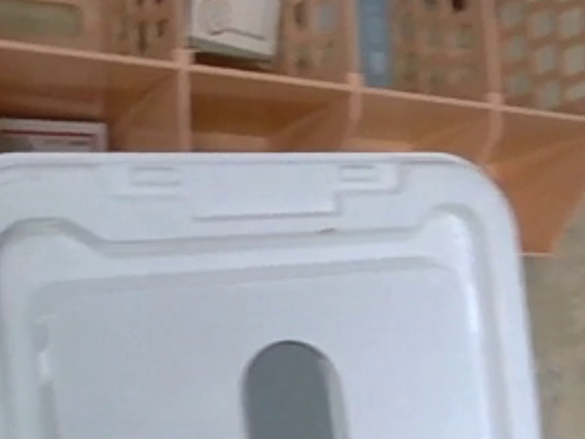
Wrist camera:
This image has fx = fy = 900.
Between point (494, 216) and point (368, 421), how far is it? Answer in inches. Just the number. 3.6
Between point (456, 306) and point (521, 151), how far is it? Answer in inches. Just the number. 8.7
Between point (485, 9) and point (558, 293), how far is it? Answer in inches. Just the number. 7.9
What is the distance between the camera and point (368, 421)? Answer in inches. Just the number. 11.3
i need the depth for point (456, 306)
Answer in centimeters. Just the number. 31.6
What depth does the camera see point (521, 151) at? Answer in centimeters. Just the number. 51.5
